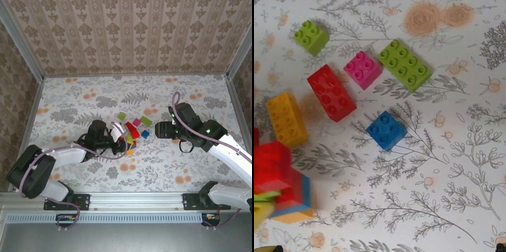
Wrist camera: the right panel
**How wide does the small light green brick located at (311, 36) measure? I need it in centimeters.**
Maybe 4 cm.

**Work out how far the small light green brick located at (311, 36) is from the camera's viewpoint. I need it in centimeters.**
That's 36 cm.

